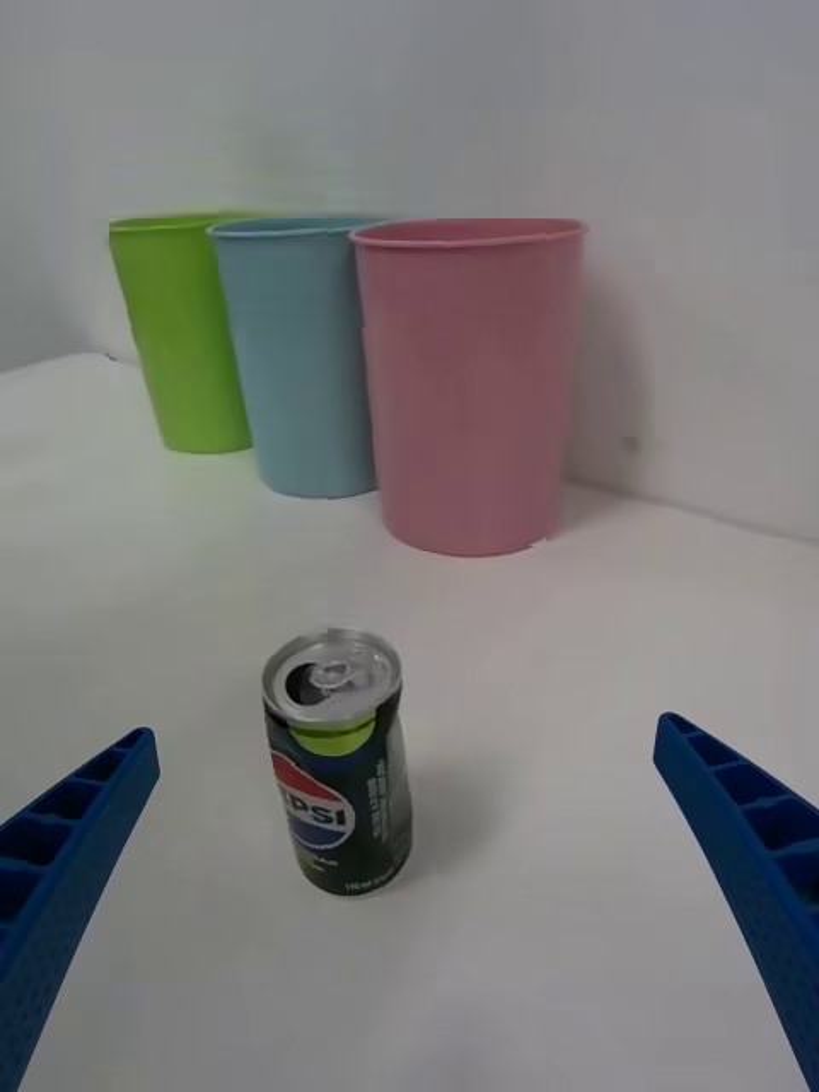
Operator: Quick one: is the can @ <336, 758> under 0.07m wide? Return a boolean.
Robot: true
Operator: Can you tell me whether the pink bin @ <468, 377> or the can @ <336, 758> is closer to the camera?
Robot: the can
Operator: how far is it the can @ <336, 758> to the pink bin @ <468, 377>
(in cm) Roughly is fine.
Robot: 29cm
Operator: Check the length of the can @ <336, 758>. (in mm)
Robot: 115mm
